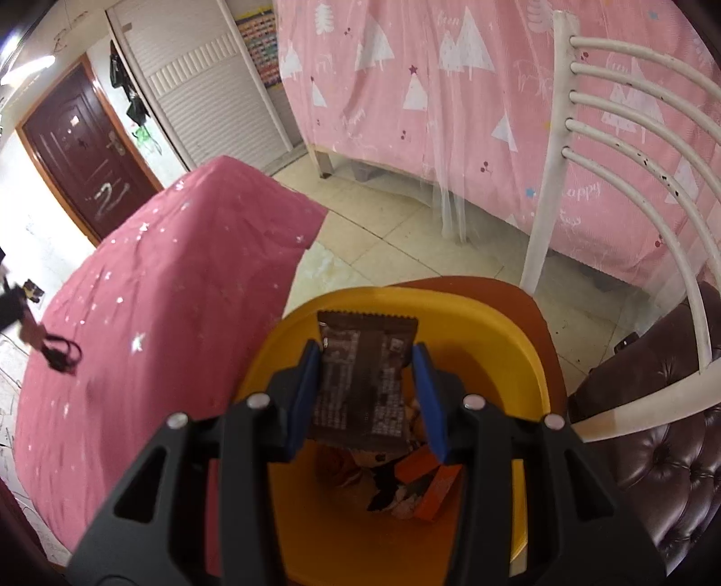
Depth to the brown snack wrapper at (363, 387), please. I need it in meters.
0.111

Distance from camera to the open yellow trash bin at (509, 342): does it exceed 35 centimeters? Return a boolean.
False

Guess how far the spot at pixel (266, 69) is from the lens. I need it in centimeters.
149.3

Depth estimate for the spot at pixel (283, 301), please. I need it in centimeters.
26.5

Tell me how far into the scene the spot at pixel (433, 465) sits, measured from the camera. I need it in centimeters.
26.6

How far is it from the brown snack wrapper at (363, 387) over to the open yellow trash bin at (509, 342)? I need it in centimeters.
12.3

